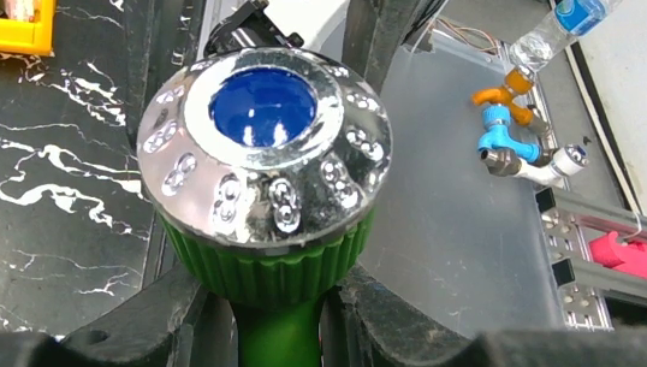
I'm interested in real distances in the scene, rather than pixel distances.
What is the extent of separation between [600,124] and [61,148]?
2547 millimetres

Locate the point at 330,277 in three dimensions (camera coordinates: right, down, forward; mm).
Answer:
(1, 16, 87)

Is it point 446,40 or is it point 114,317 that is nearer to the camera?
point 114,317

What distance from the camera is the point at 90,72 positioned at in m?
0.511

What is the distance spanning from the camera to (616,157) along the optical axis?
2.382 meters

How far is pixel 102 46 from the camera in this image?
0.532 m

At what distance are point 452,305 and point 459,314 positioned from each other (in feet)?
0.042

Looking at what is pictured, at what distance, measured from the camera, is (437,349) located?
4.2 cm

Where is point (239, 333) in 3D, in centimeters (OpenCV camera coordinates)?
(-1.7, 3.0, 10.2)

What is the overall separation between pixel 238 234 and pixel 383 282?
0.514 m

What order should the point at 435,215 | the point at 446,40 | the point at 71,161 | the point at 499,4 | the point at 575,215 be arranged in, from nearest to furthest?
the point at 71,161
the point at 435,215
the point at 575,215
the point at 446,40
the point at 499,4

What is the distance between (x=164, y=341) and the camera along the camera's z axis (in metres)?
0.066

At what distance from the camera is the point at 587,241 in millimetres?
775

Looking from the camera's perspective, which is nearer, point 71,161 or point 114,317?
point 114,317

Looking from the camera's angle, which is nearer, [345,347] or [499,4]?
[345,347]

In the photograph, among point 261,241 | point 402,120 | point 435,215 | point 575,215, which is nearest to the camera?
point 261,241

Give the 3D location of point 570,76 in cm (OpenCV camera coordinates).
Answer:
(121.8, -53.1, 265.3)

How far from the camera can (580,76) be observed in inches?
104.54

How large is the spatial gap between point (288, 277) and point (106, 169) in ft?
1.454

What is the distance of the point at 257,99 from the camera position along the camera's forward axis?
0.240 ft

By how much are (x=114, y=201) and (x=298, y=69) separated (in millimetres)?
431

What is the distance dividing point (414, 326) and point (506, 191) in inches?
27.55

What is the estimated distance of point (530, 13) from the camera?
8.948 ft
